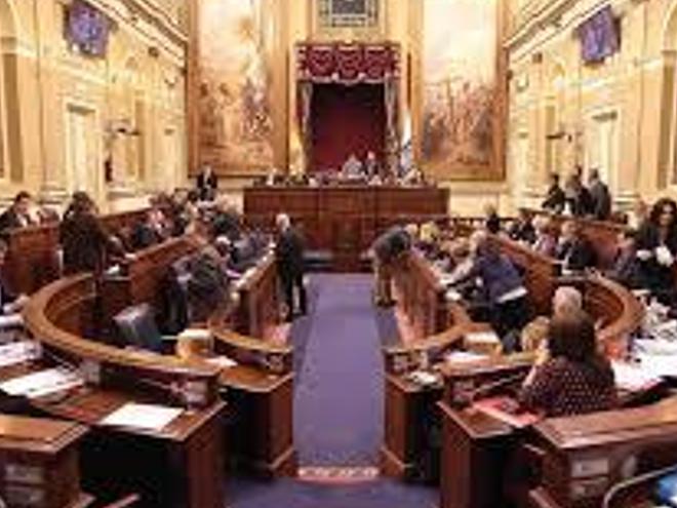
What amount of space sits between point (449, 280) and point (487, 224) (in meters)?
3.80

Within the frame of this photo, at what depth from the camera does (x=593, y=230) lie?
9.43m

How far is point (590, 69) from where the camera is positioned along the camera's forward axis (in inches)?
514

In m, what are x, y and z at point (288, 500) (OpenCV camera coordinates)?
(-0.28, 1.39, 4.48)

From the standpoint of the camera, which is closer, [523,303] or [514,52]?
[523,303]

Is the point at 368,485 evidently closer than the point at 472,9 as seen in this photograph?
Yes

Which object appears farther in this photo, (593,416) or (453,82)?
(453,82)

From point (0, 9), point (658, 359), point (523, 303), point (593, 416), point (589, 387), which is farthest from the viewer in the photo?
point (0, 9)

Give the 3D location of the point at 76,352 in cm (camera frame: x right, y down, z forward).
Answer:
(-126, 48, 390)

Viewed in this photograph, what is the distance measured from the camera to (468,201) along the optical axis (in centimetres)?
1884

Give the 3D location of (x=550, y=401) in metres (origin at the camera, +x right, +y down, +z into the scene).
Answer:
(0.82, 0.57, 3.04)

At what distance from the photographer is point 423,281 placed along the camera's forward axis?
829 cm

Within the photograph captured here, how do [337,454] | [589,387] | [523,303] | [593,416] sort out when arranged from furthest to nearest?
1. [523,303]
2. [337,454]
3. [589,387]
4. [593,416]

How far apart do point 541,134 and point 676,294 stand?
10193 millimetres

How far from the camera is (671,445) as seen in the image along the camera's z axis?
211 cm

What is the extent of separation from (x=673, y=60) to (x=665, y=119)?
30.2 inches

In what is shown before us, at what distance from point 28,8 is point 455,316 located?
25.2 ft

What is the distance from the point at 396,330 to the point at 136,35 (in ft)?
28.5

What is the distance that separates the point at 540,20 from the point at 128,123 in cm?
814

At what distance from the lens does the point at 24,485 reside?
2219 millimetres

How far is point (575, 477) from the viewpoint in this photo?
2.04 m

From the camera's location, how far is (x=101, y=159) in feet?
43.1

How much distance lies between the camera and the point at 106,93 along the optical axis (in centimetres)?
1335
